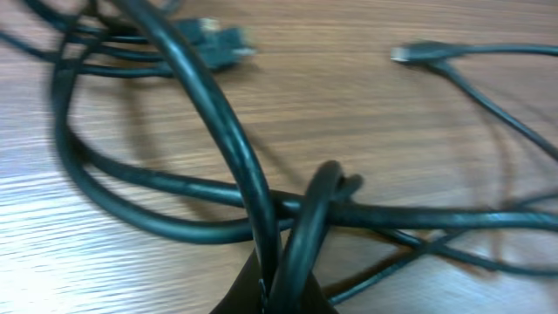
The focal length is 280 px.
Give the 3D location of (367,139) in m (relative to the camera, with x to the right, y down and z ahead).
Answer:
(0.054, -0.011, 0.174)

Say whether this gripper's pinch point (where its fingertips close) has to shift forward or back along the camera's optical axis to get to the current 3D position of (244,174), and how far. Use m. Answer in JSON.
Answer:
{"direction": "back", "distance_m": 0.032}

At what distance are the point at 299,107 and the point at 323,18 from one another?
0.09 meters

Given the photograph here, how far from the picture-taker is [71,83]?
13.1 centimetres

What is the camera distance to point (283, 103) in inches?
6.89

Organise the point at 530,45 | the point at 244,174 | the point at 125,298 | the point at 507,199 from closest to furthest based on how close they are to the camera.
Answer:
1. the point at 244,174
2. the point at 125,298
3. the point at 507,199
4. the point at 530,45

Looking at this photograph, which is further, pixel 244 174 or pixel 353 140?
pixel 353 140

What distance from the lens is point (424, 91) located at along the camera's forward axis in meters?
0.20

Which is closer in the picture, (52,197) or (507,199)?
(52,197)

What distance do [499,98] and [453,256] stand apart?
0.14 m

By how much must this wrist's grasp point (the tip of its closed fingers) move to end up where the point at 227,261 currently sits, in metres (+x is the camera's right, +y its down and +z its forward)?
(-0.024, 0.015, 0.036)

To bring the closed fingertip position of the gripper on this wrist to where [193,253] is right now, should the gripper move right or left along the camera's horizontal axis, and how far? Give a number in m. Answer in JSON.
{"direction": "left", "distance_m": 0.039}

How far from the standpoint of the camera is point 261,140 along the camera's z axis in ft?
0.53

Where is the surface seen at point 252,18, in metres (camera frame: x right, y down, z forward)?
(-0.019, -0.100, 0.202)

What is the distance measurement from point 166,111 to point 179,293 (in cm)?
9.5

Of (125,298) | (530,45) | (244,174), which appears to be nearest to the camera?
(244,174)

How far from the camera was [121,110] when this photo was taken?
0.509 feet

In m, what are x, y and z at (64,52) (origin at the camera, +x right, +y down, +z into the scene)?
(-0.112, -0.055, 0.145)

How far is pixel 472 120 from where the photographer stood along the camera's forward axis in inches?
7.70

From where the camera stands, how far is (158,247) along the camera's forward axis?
0.13 metres

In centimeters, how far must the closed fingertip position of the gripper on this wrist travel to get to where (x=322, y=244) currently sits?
5.2

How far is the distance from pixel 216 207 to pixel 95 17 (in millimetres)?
126

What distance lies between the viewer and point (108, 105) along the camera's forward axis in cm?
15.5

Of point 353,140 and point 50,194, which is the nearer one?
point 50,194

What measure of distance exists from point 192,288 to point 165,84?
11.4 centimetres

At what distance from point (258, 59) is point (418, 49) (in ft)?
0.39

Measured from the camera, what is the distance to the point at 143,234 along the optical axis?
130 mm
